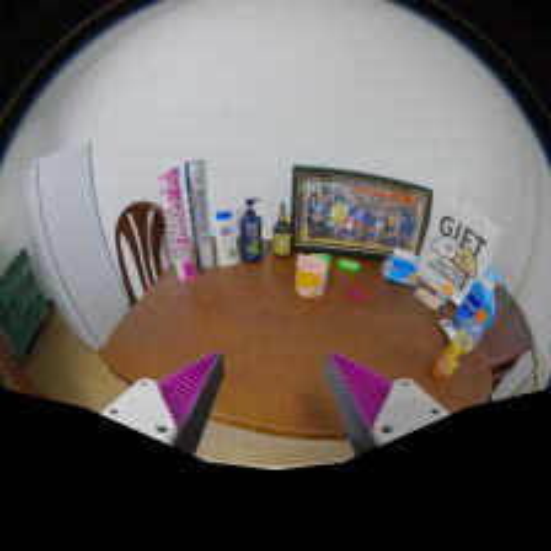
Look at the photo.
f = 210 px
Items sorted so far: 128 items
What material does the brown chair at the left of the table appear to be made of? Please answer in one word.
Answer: Wood
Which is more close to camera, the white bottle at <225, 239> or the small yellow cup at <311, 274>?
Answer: the small yellow cup
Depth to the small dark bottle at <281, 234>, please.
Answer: about 80.1 centimeters
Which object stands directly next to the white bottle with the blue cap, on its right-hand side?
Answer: A dark blue pump bottle
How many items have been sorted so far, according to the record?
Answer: According to the record, 128 items have been sorted so far.
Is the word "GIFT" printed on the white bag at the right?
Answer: Yes, the word "GIFT" is printed on the white bag.
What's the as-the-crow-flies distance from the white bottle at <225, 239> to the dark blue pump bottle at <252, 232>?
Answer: about 10.0 centimeters
